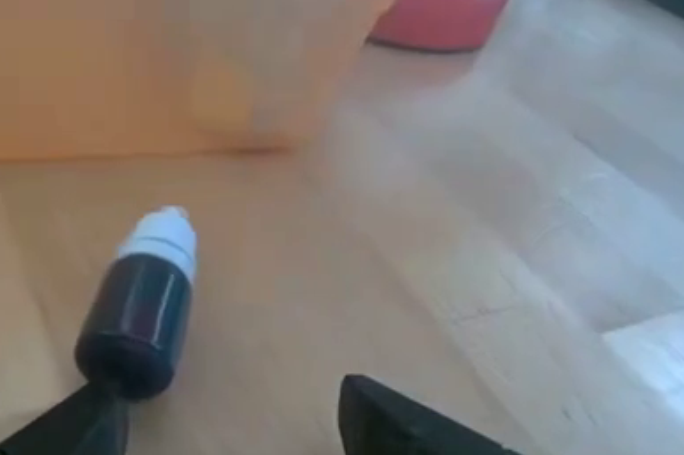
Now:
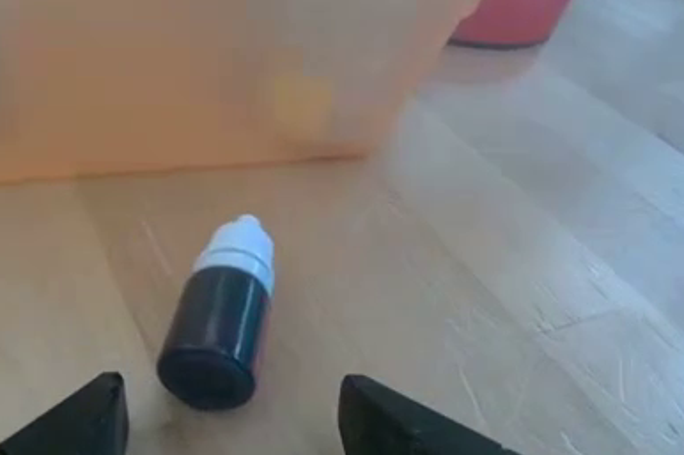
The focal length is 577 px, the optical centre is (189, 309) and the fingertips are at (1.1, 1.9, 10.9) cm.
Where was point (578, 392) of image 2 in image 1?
[479, 379]
